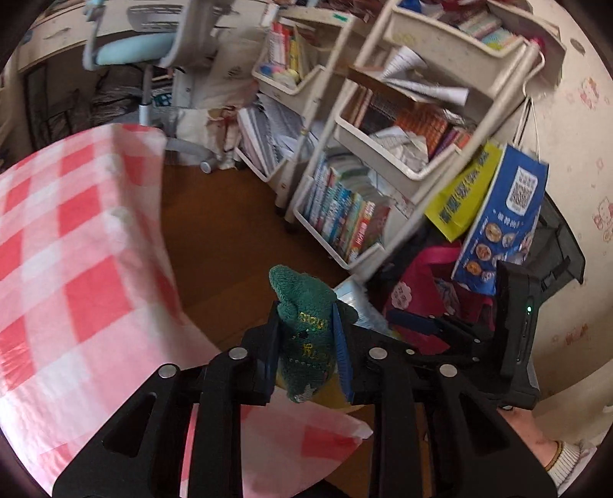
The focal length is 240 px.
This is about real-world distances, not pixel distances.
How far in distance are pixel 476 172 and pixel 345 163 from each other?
1.450 ft

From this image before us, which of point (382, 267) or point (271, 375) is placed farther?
point (382, 267)

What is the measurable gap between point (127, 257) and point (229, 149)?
82.5cm

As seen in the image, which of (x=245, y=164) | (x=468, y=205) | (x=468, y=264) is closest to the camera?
(x=468, y=205)

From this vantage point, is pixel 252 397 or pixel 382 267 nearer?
pixel 252 397

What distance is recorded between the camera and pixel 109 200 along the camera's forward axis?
0.554ft

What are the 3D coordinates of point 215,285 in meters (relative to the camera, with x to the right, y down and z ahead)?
(-0.250, 0.100, 0.619)

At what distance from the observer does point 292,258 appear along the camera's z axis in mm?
762

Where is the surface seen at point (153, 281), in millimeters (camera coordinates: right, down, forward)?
(-123, 26, 162)

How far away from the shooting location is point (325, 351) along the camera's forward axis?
4.07 inches

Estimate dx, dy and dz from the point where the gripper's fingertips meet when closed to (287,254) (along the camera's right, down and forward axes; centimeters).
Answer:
(-5.5, -1.8, 63.6)

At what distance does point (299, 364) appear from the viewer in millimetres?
101

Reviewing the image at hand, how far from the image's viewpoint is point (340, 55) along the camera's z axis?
448 mm

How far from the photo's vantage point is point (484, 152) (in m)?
0.259

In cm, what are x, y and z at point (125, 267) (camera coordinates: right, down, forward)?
(-13.7, 1.4, 14.2)

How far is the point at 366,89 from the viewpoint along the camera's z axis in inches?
18.06

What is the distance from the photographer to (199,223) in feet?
2.372

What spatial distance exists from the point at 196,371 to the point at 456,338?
211 mm

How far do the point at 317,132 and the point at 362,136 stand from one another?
0.767ft

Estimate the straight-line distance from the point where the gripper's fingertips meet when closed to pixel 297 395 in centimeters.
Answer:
4.8

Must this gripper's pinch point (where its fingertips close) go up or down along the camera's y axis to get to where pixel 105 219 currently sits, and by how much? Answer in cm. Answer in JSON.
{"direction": "up", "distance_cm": 6.2}

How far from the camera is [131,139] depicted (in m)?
0.271

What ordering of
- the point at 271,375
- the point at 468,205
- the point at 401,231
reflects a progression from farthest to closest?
the point at 401,231 > the point at 468,205 > the point at 271,375

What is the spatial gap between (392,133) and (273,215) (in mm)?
533

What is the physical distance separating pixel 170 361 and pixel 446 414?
14.8 centimetres

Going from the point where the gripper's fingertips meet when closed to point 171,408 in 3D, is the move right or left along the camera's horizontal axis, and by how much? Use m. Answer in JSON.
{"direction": "left", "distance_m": 0.039}

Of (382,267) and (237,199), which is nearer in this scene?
(382,267)
